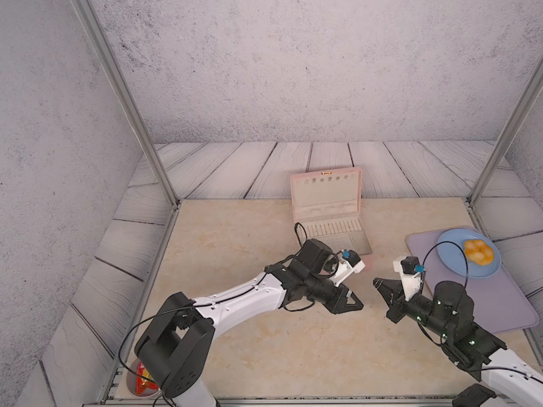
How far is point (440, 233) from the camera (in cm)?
109.7
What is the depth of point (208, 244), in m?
1.101
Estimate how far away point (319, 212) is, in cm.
105.8
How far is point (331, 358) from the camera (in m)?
0.850
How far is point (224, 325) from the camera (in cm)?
50.1
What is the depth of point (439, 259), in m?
1.027
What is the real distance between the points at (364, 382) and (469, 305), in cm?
38.0
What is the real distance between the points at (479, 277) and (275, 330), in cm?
65.1
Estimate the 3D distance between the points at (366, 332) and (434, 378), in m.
0.200
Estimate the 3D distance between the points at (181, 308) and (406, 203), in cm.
97.7
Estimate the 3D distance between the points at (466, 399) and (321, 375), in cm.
33.6
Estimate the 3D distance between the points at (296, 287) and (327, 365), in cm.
33.6
